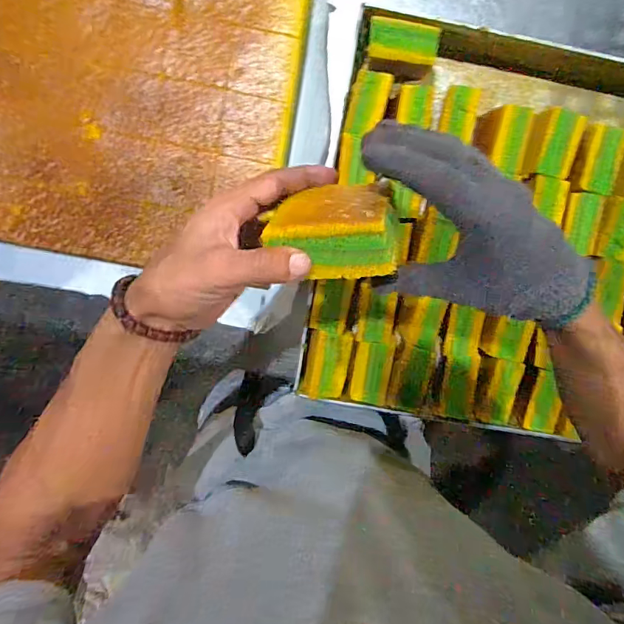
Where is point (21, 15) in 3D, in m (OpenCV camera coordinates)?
(-0.314, -0.328, 0.485)

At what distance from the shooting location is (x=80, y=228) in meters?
0.525

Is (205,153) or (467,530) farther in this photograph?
(205,153)

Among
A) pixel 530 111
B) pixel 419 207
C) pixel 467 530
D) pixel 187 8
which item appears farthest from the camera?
pixel 187 8

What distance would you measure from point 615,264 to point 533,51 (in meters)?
0.282

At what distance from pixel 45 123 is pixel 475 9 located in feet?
1.701

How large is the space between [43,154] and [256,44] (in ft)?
0.888

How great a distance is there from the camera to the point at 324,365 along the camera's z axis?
497 mm

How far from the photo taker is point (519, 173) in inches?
17.26

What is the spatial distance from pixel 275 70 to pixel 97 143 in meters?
0.219

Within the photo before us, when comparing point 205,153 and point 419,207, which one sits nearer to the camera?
point 419,207

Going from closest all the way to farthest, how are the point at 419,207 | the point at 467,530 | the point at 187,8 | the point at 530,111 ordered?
the point at 419,207, the point at 467,530, the point at 530,111, the point at 187,8

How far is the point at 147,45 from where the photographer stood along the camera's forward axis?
477 millimetres

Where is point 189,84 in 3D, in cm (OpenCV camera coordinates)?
(-13.5, -26.0, 48.1)

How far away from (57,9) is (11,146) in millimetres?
160

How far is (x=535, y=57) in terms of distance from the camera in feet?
1.540

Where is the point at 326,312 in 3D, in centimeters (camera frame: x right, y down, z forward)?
(2.1, -0.1, 48.5)

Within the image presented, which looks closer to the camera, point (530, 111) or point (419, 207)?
point (419, 207)

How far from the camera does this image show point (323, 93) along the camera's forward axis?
0.496 meters

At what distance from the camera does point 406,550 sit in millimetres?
277

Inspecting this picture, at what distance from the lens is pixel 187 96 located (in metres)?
0.483

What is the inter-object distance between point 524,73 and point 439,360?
38.2cm

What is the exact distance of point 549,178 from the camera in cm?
43.0
